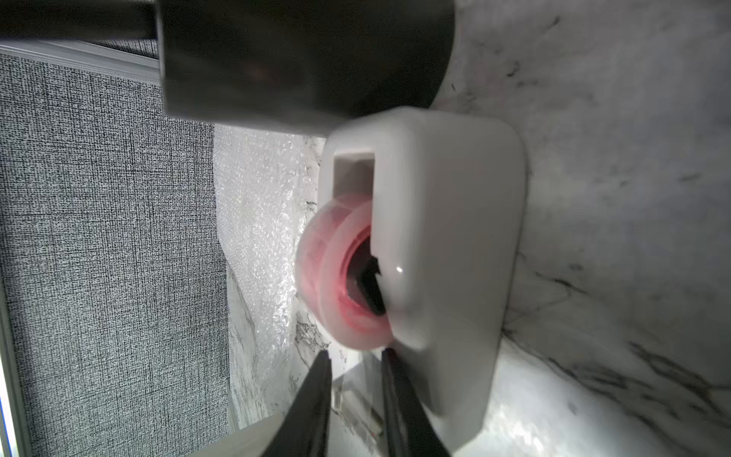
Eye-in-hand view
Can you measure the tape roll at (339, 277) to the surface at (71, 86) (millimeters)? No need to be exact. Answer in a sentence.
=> The distance from the tape roll at (339, 277) to the surface at (71, 86) is 728 millimeters.
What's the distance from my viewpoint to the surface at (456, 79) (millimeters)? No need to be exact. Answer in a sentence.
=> The estimated depth of the surface at (456, 79) from the camera is 95 millimeters.
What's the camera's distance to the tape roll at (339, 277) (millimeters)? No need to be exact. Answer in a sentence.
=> Seen from the camera, the tape roll at (339, 277) lies at a depth of 73 millimeters.
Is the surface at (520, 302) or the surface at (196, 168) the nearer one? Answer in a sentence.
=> Between the surface at (196, 168) and the surface at (520, 302), the nearer to the camera turns out to be the surface at (520, 302).
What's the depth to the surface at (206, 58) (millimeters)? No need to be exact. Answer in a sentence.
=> The image puts the surface at (206, 58) at a depth of 70 millimeters.
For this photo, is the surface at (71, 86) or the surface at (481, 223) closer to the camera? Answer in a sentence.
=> Of the surface at (71, 86) and the surface at (481, 223), the shallower in depth is the surface at (481, 223).
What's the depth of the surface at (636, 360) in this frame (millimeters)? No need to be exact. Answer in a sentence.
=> The camera is separated from the surface at (636, 360) by 63 millimeters.
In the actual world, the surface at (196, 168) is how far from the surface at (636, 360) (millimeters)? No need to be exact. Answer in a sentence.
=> distance from the surface at (196, 168) to the surface at (636, 360) is roughly 729 millimeters
